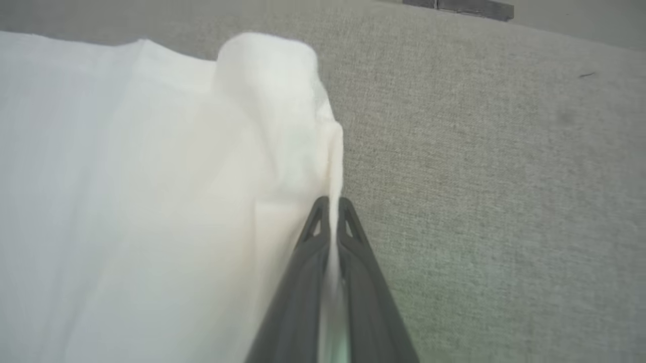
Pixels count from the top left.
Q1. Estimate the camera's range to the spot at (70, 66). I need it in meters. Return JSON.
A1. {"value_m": 0.145}

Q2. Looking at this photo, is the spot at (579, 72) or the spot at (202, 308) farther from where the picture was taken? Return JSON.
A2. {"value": "spot at (579, 72)"}

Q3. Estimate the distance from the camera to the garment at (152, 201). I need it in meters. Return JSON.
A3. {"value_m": 0.121}

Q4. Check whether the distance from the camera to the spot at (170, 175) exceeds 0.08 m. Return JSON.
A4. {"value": true}

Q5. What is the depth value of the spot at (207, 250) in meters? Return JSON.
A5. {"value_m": 0.114}

